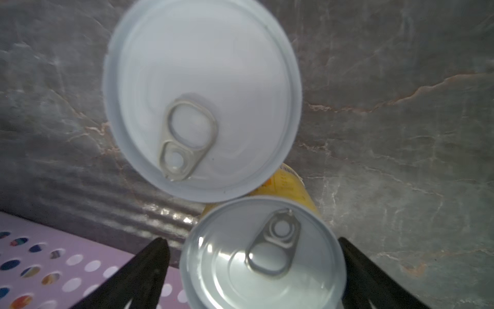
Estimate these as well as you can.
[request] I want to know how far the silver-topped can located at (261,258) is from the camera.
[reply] 77 millimeters
